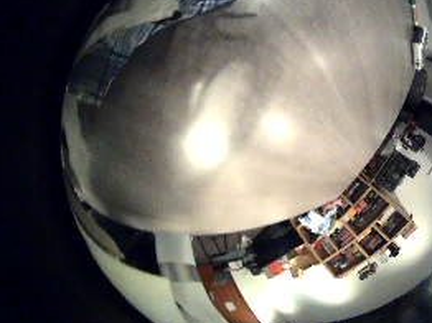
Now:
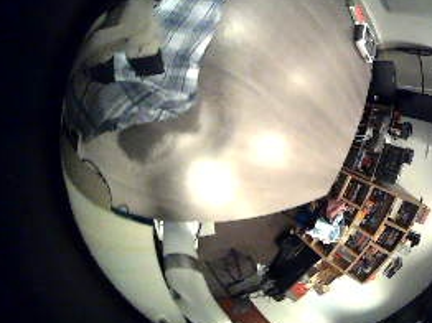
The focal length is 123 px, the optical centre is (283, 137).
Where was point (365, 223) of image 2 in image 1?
[353, 221]
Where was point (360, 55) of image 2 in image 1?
[412, 58]
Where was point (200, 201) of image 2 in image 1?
[203, 219]
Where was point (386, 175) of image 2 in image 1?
[387, 181]
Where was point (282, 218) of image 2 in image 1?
hidden
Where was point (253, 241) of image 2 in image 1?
hidden
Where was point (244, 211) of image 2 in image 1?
[256, 222]
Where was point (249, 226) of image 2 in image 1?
hidden
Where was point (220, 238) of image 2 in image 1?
hidden
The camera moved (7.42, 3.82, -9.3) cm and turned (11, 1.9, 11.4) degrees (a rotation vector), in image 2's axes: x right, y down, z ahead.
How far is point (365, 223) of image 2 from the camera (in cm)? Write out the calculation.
Match in image 1: (353, 221)
Lens distortion: too large to triangulate
Depth ≈ 145.4 cm
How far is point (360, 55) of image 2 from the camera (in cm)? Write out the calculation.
Match in image 1: (412, 58)
Lens distortion: too large to triangulate
Depth ≈ 45.8 cm
